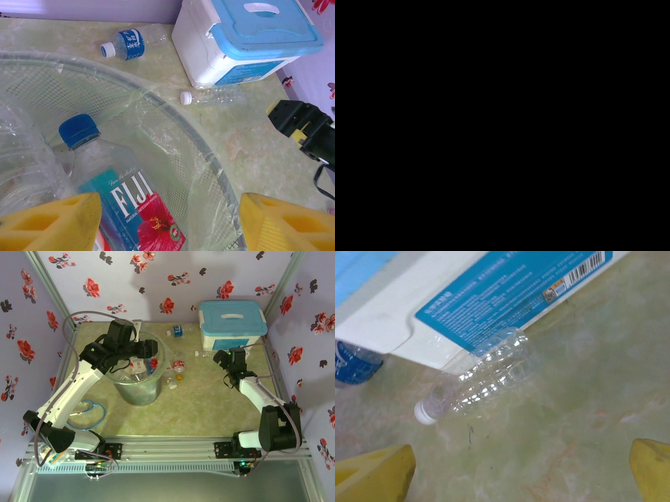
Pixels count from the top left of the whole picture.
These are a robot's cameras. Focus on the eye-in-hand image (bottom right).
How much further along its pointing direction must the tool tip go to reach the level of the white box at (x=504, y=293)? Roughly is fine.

0.14 m

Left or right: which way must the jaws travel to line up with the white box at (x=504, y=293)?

left

